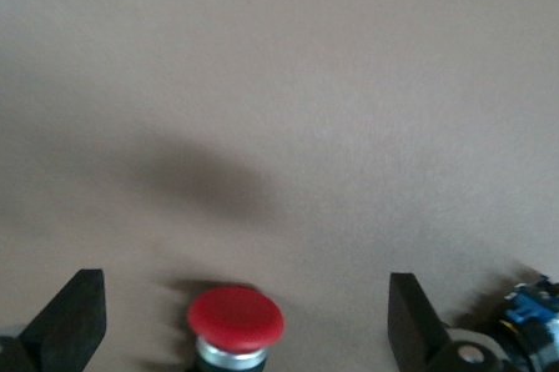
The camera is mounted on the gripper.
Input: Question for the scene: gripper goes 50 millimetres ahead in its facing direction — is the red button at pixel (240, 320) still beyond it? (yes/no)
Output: No
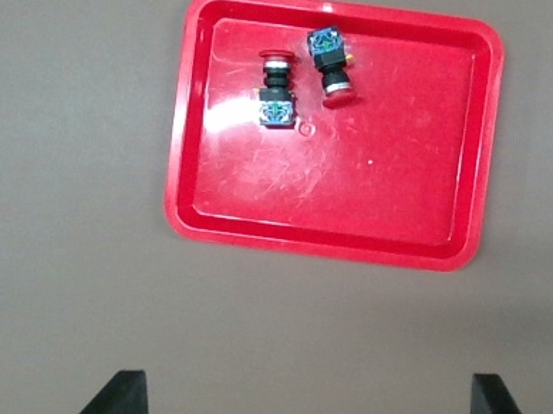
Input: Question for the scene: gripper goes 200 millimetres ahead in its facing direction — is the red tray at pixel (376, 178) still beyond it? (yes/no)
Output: Yes
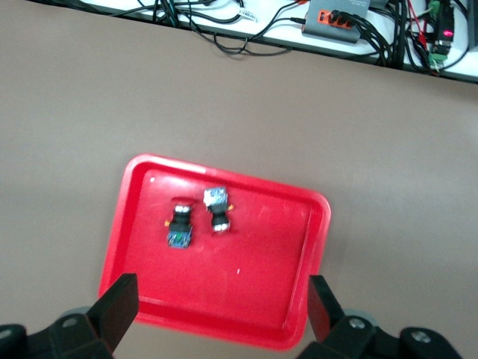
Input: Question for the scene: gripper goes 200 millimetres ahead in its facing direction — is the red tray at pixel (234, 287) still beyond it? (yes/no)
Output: Yes
